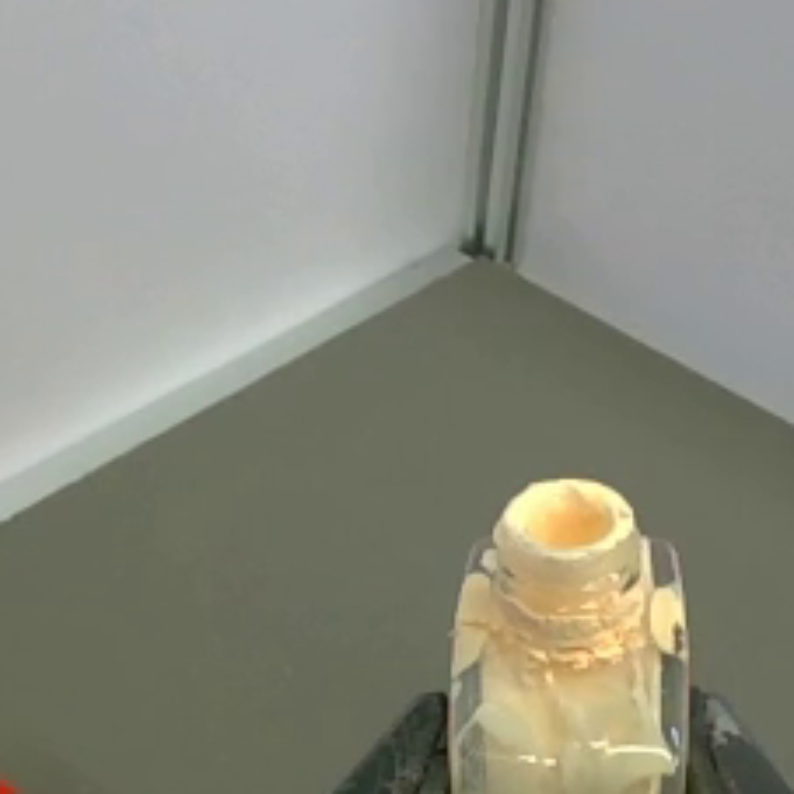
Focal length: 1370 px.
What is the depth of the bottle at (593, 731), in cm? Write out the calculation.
Physical size ≈ 2.0 cm
Opposite edges: (449, 731), (683, 731)
Size in pixels = 683 - 449 = 234 px
Depth = focal length · physical size / size in pixels = 1370 · 2.0 / 234 = 11.7 cm
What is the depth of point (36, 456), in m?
0.644
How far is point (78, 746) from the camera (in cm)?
53.1
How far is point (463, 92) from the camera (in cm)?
78.1
